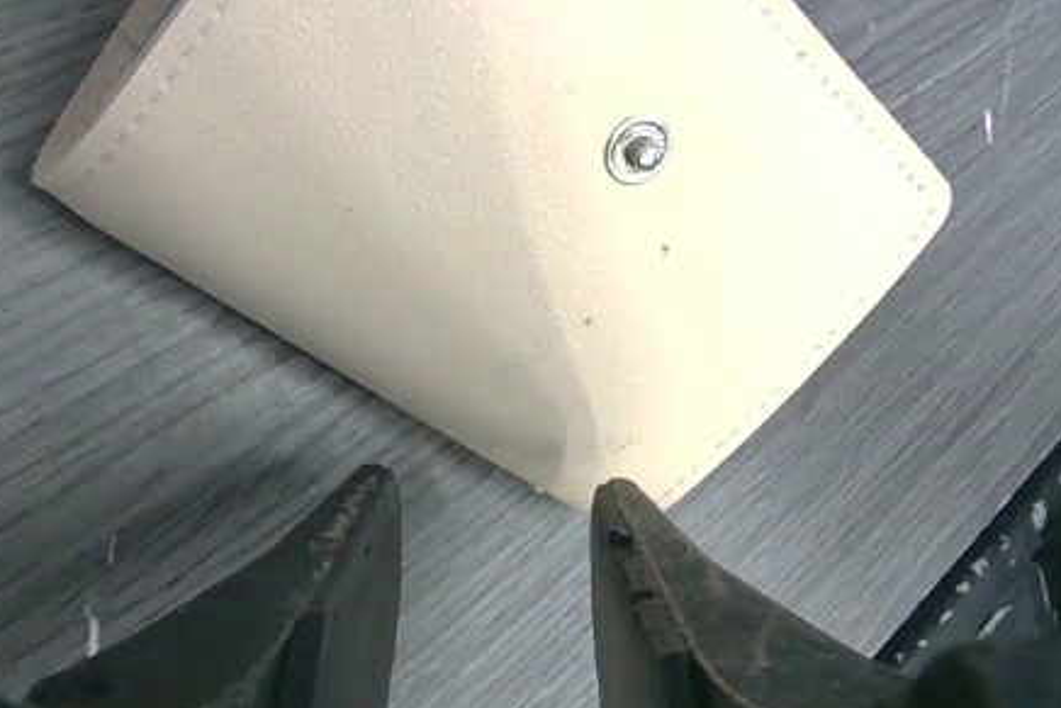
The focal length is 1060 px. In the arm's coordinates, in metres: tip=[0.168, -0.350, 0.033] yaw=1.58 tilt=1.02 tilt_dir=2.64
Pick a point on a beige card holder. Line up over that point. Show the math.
Beige card holder: at (468, 118)
Going straight down, the gripper lands at: (416, 485)
Gap right in the picture ~ -0.021 m (measured in the arm's xy plane; from this camera angle, the point appears right of the landing spot)
Gap up in the picture ~ 0.047 m
Picture right, in the arm's axes = (cos(yaw), sin(yaw)) = (cos(1.58), sin(1.58)) = (-0.009, 1.000)
Picture up, in the arm's axes = (-sin(yaw), cos(yaw)) = (-1.000, -0.009)
Move = gap right * picture right + gap up * picture up = -0.021 * (-0.009, 1.000) + 0.047 * (-1.000, -0.009) = (-0.047, -0.021) m
Target = tip + move = (0.168, -0.350) + (-0.047, -0.021) = (0.121, -0.371) m
Length of the move = sqrt((-0.047)**2 + (-0.021)**2) = 0.051 m
Already lined up (within 0.02 m)? 0.051 >= 0.02, so no
